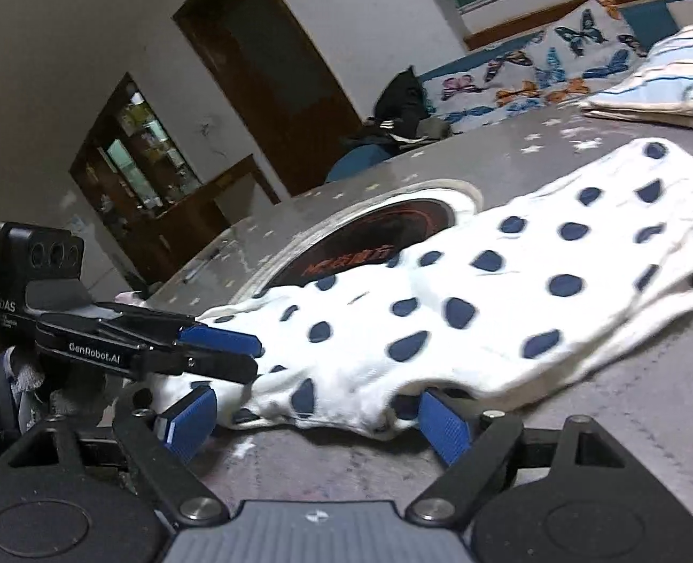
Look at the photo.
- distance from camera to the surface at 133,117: 10.9 ft
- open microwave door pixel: not in frame
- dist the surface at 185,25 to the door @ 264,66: 2.4 ft
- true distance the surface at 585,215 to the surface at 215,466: 0.9 ft
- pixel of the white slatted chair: not in frame
